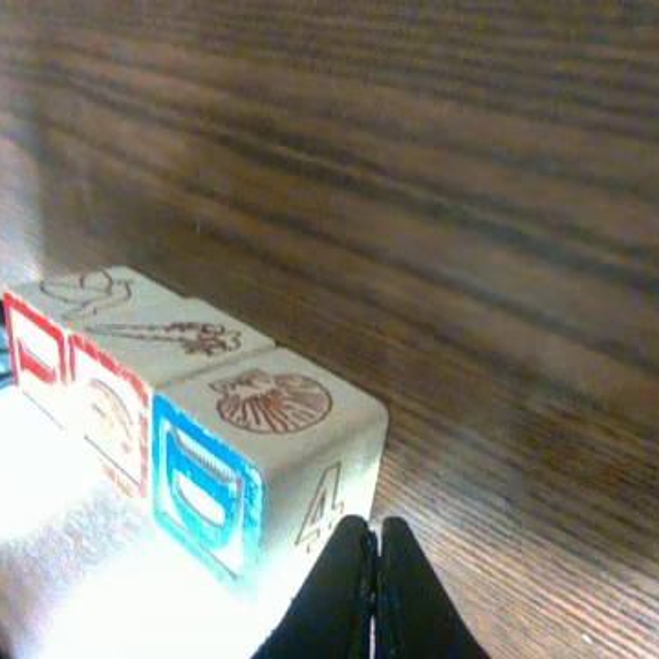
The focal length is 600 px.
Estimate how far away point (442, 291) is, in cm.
9.6
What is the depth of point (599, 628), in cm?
9.2
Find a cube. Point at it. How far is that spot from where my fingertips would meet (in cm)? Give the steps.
Where the fingertips would meet: pixel (368, 545), depth ≈ 9.5 cm
Cube: pixel (268, 431), depth ≈ 9.7 cm
Ahead = object depth − fingertip depth = 9.7 − 9.5 = 0.2 cm
Right of the fingertips ≈ -1.6 cm
Down from the fingertips ≈ -1.8 cm
Total distance = √(ahead² + right² + down²) = √(0.2² + (-1.6)² + (-1.8)²) = 2.4 cm
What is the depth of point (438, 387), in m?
0.101
